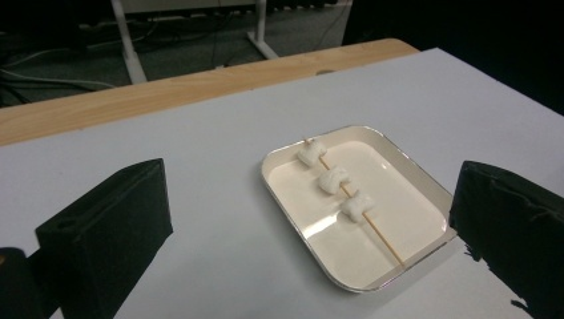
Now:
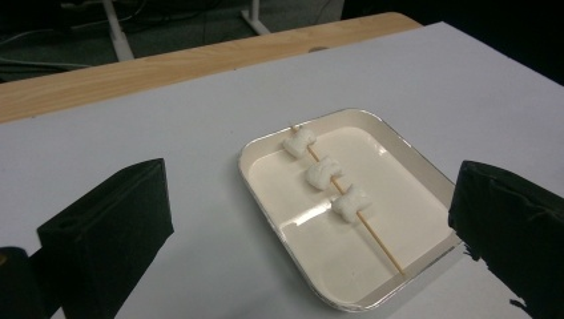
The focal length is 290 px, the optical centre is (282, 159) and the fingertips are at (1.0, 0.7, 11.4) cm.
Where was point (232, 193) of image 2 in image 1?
[254, 196]
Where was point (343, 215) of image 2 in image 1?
[351, 216]
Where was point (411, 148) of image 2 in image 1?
[409, 159]
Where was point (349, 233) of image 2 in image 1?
[356, 231]
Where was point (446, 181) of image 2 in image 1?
[440, 189]
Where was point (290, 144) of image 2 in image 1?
[304, 155]
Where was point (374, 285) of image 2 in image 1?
[378, 274]
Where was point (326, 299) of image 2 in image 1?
[338, 282]
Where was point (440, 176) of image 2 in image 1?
[436, 184]
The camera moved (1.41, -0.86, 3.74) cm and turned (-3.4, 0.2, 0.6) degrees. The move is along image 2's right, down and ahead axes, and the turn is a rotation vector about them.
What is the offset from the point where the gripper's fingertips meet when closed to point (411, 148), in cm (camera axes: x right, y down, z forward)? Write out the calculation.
Match in image 1: (409, 159)
Lens distortion: small
Corrected for the turn = (409, 159) rotated by (3.4, -0.2, -0.6) degrees = (408, 140)
Parallax in y = 140 - 148 = -8 px, too small to triangulate
Depth by eye ≈ 25.8 cm
Right of the camera = (x - centre x) × depth / focal length = (411 - 282) × 25.8 / 290 = 11.5 cm
Down from the camera = (y - centre y) × depth / focal length = (148 - 159) × 25.8 / 290 = -1.0 cm
From the fingertips = (right, down, depth) - fingertips = (11.5, -1.0, 25.8) - (1.0, 0.7, 11.4) = (10.5, -1.7, 14.4) cm
Between the fingers? no
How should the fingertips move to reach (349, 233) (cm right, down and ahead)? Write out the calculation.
Match in image 1: (356, 231)
Lens distortion: small
Corrected for the turn = (356, 231) rotated by (3.4, -0.2, -0.6) degrees = (355, 212)
Parallax in y = 212 - 233 = -21 px
Pixels from centre = 212 - 159 = 53 px
Depth = (focal length × move down - pixels from centre × move ahead) / parallax = (290 × (-0.86) - 53 × 3.74) / (-21) = (-249.4 - 198.22) / (-21) = -447.62 / (-21) = 21.3 cm
Right of the camera = (x - centre x) × depth / focal length = (349 - 282) × 21.3 / 290 = 4.9 cm
Down from the camera = (y - centre y) × depth / focal length = (233 - 159) × 21.3 / 290 = 5.4 cm
From the fingertips = (right, down, depth) - fingertips = (4.9, 5.4, 21.3) - (1.0, 0.7, 11.4) = (3.9, 4.7, 9.9) cm
Between the fingers? no
